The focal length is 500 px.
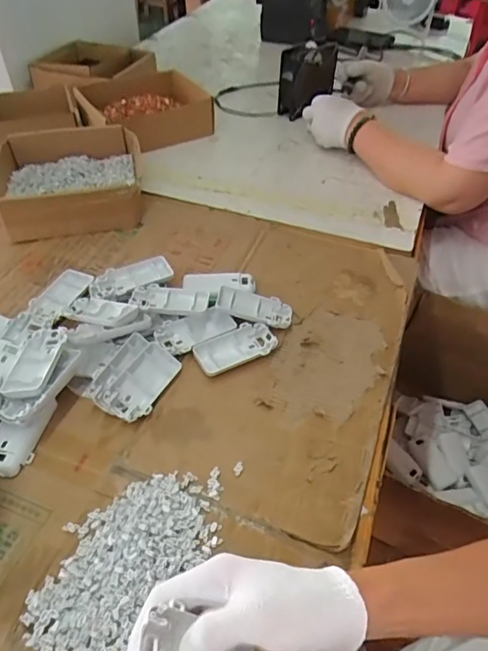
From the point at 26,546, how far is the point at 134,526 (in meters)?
0.096

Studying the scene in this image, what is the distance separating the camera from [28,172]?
80.2 centimetres

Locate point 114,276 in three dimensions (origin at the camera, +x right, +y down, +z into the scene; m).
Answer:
(-0.165, -0.062, 0.639)

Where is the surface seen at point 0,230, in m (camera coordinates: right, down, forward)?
(-0.360, -0.140, 0.739)

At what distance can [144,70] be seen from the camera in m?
0.995

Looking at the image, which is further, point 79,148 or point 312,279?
point 79,148

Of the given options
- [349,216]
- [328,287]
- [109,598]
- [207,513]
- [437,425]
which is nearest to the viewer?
[109,598]

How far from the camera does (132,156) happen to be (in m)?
0.823

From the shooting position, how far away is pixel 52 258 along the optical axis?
0.684 m

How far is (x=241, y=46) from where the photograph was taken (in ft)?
3.931

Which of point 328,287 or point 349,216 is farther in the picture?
point 349,216

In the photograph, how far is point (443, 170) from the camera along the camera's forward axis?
28.60 inches

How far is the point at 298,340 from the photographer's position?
60.0cm

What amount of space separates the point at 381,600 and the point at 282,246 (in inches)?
19.98

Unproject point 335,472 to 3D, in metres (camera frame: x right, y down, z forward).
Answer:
(0.089, 0.143, 0.481)

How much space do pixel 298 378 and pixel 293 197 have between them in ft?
1.121

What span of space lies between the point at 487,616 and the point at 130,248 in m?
0.571

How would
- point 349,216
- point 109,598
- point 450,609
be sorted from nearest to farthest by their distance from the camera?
point 450,609 → point 109,598 → point 349,216

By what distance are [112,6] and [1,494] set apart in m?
1.234

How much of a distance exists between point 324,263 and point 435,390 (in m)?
0.426

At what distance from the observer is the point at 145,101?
90.8 cm

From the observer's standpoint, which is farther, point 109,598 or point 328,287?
point 328,287

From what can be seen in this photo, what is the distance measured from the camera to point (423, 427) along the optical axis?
0.848m
